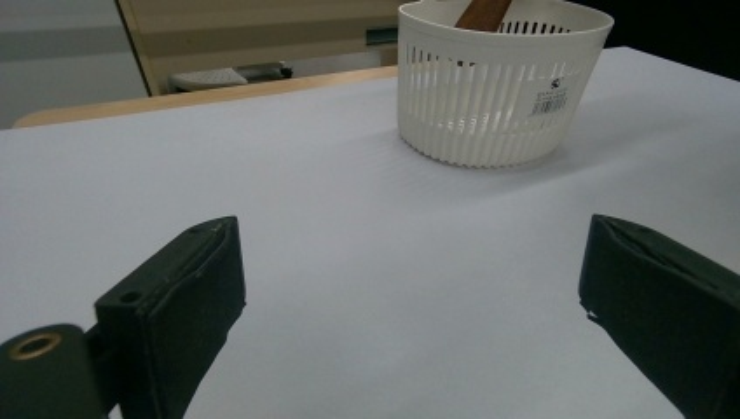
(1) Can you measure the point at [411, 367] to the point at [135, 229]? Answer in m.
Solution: roughly 0.186 metres
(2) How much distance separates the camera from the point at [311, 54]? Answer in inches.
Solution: roughly 57.3 inches
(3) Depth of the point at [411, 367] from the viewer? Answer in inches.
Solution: roughly 6.6 inches
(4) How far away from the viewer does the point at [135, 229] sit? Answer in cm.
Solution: roughly 23.4 centimetres
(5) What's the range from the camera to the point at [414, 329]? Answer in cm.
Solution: roughly 18.3 centimetres
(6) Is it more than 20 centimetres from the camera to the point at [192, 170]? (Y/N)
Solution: Y
